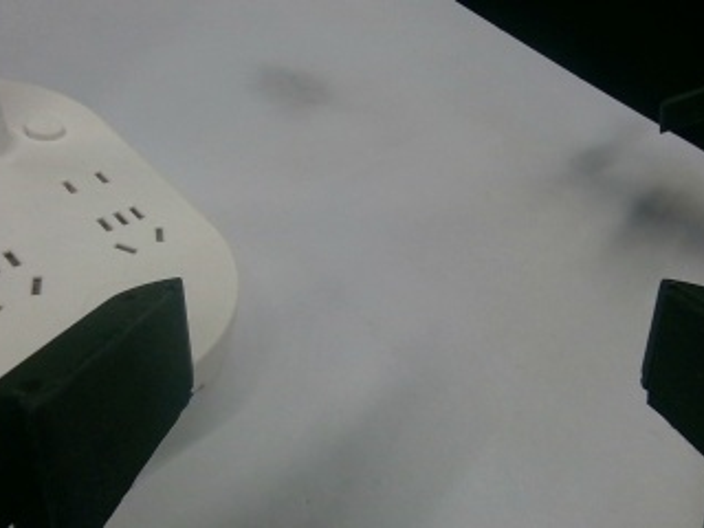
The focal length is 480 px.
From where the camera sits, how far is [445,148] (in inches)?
14.24

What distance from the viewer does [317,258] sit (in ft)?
0.816

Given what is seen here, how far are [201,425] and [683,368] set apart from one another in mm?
155

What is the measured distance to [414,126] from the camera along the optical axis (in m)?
0.370

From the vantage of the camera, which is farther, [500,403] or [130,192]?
[500,403]

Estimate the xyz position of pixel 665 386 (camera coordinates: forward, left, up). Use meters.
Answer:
(0.080, -0.054, -0.021)

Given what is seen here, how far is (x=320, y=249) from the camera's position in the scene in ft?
0.830

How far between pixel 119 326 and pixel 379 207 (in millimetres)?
229

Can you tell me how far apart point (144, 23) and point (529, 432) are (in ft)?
1.218

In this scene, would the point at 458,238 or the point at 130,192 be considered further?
the point at 458,238

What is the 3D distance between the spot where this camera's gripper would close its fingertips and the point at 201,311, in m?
0.091

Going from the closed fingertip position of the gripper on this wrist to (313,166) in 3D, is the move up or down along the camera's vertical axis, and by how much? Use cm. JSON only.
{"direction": "up", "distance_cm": 6.8}

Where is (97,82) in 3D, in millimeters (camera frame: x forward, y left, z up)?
(292, 153, 109)

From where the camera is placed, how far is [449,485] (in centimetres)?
18.7

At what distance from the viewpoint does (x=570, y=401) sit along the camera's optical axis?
0.233m

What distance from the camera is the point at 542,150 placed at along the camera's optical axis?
408mm

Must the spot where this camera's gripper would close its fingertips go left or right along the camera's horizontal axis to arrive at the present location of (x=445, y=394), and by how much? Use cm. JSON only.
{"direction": "right", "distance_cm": 2.8}

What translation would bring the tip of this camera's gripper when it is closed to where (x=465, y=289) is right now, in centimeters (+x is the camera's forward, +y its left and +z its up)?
(15.2, -4.9, -0.7)

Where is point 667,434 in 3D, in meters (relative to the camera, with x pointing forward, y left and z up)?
(0.235, -0.161, -0.087)

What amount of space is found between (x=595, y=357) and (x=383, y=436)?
0.457ft

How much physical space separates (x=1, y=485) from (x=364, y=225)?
23.0cm

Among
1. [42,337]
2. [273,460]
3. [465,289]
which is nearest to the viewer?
[42,337]

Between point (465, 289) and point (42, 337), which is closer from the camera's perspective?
point (42, 337)

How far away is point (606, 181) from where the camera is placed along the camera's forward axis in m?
0.404

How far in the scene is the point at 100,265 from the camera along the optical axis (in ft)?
0.563

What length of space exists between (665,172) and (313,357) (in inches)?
16.90

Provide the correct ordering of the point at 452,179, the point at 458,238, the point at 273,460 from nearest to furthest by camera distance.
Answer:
the point at 273,460 → the point at 458,238 → the point at 452,179
